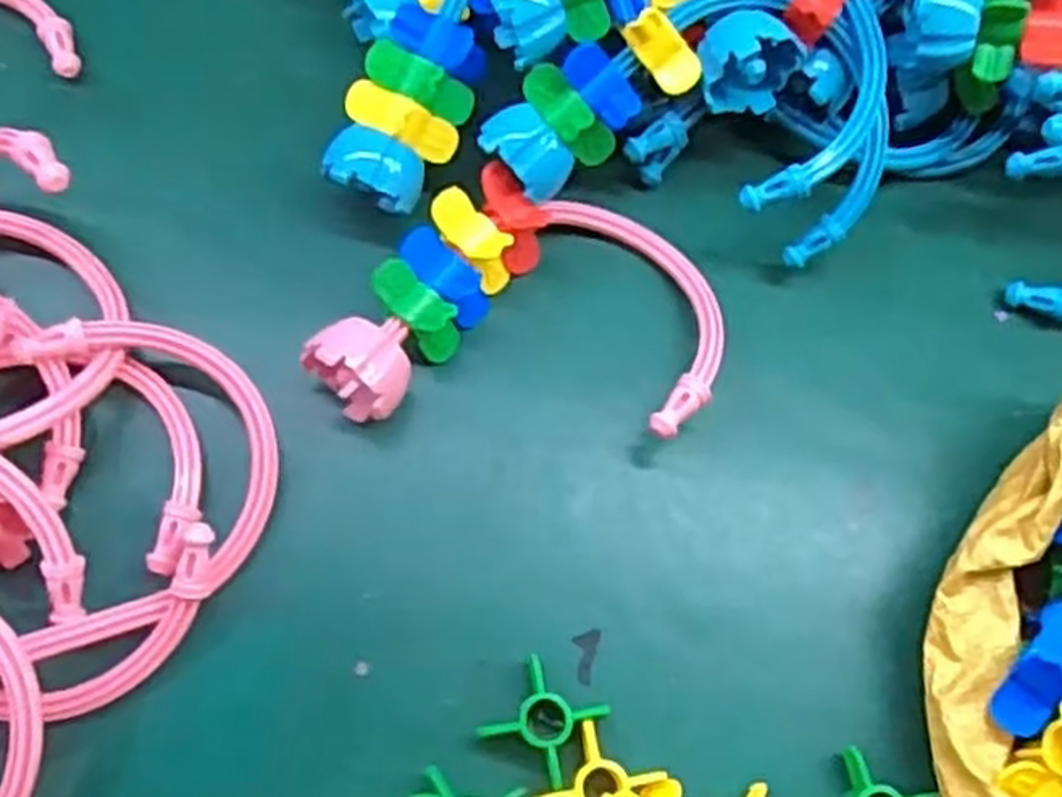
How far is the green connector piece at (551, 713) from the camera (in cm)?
47.3
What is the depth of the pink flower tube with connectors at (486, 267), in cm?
52.0
